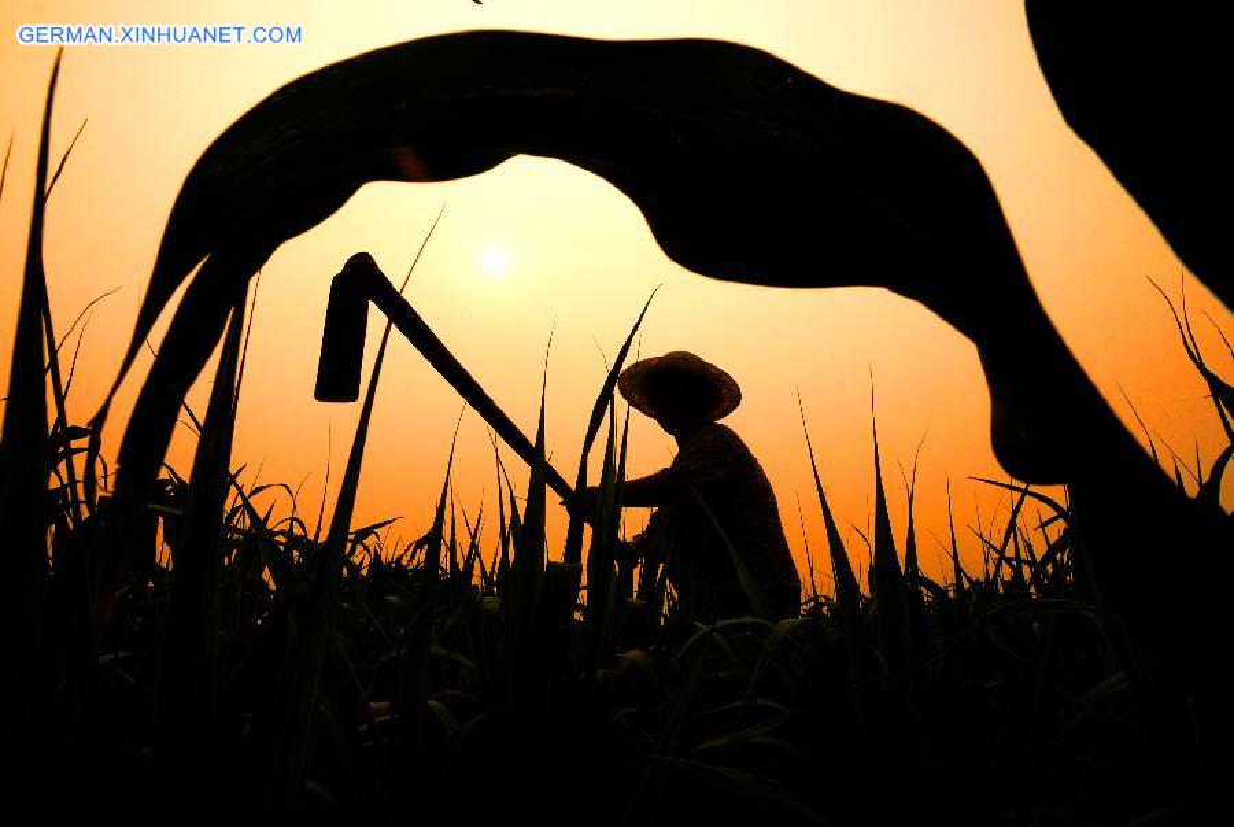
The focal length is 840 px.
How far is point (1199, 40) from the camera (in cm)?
47.9
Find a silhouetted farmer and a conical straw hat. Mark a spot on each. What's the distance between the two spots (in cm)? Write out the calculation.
Silhouetted farmer: at (709, 483), depth ~ 229.9 cm
Conical straw hat: at (683, 364), depth ~ 257.7 cm
Gap in the image plane ~ 34.8 cm
Depth gap = 257.7 - 229.9 = 27.8 cm
Straight-line distance = sqrt(gap in the image plane**2 + depth gap**2) = sqrt(34.8**2 + 27.8**2) = 44.5 cm
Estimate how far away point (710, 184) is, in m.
0.483
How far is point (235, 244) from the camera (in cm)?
47.0
